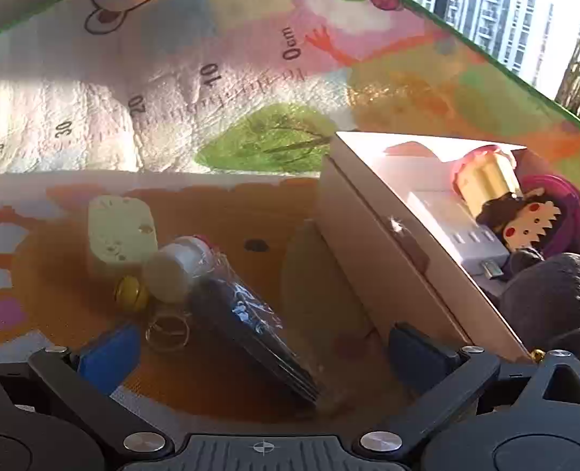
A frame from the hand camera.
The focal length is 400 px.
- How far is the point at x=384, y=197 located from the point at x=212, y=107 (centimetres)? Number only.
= 31.6
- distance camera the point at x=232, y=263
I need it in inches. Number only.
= 9.3
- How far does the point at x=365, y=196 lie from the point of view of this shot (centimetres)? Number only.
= 21.2
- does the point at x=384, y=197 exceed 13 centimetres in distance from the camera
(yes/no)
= yes
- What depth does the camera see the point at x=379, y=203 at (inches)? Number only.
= 7.8
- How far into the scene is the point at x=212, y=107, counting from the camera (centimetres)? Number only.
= 44.7
